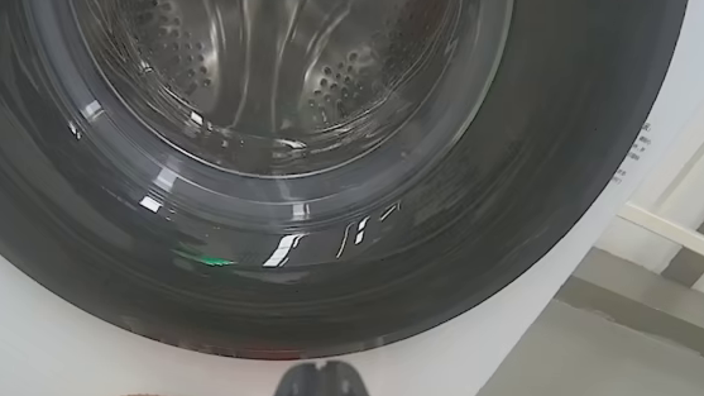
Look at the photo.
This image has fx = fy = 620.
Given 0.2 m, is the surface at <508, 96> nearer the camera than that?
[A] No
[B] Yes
[A] No
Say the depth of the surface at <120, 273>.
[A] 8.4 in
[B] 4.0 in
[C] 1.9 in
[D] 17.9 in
[D] 17.9 in
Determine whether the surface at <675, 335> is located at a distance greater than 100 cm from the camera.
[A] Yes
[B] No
[A] Yes
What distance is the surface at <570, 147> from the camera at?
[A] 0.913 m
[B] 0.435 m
[B] 0.435 m
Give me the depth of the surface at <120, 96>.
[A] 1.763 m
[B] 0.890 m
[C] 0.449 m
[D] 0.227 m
[C] 0.449 m
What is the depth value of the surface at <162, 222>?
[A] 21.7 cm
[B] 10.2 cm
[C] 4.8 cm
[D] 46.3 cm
[D] 46.3 cm
